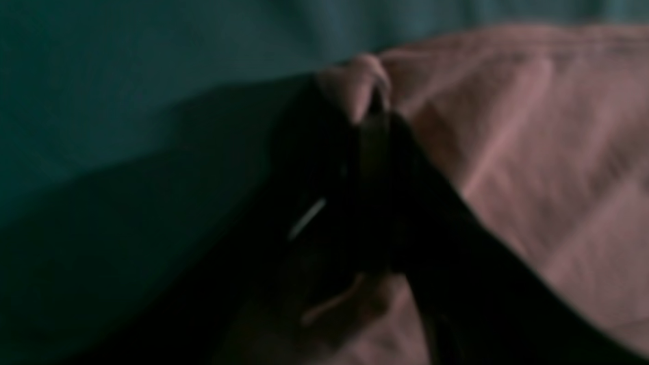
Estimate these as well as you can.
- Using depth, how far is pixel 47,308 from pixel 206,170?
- roughly 5.2 cm
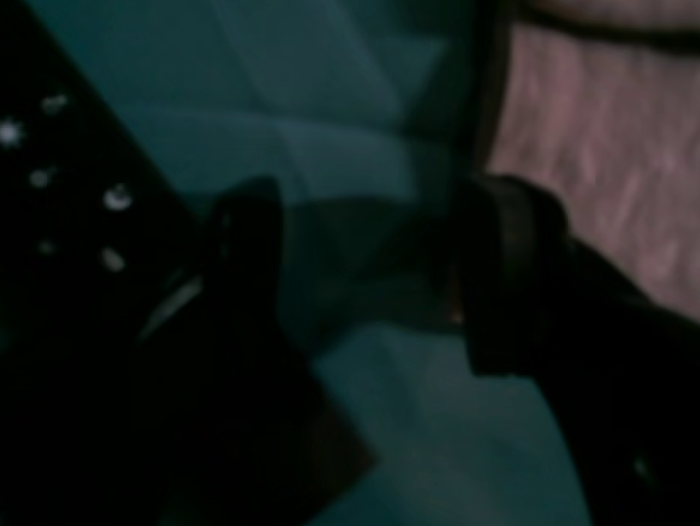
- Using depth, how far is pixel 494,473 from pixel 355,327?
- roughly 6.0 cm
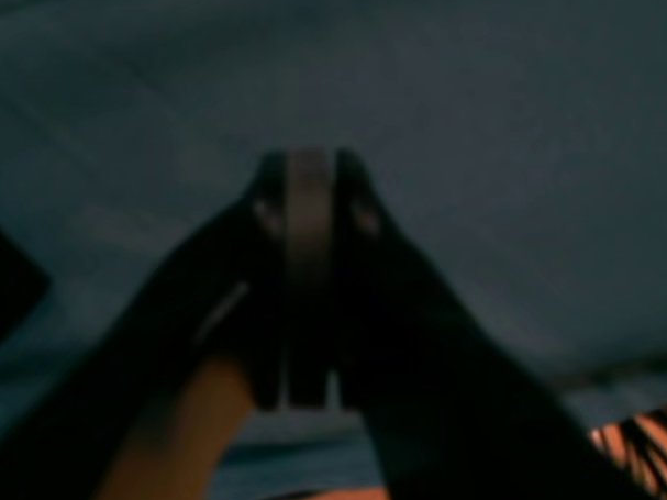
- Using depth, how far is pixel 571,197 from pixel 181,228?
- roughly 12.7 cm
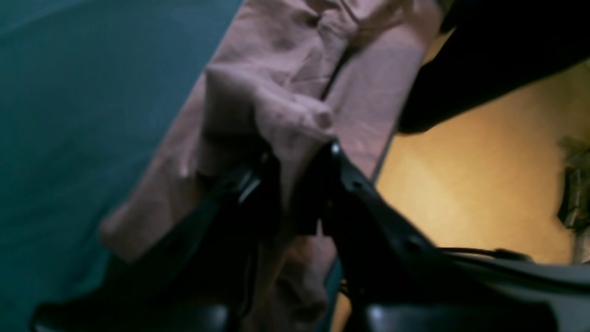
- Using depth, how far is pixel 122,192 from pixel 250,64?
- roughly 13.7 cm
